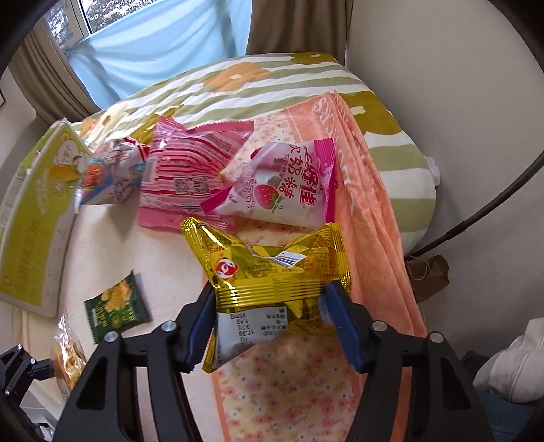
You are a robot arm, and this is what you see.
**Depth to the orange towel at column 367, row 211, please. I need it in mm.**
Roughly 131 millimetres.

**How far apart, point to point, are the pink striped bag at column 187, row 170 and point column 283, row 190 (mm)?**
Somewhere around 79 millimetres.

**Camera distance of point column 164, row 118 (mm)?**
I'd say 180 millimetres.

**How far is point column 426, row 120 from the blue-and-red bag at column 112, row 177 (mm)?**
I get 851 millimetres.

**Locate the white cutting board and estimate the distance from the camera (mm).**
The camera can't see the white cutting board from here.

**How far into the scene is point column 318, row 359, counting from the camera (mm)?**
I'd estimate 133 millimetres.

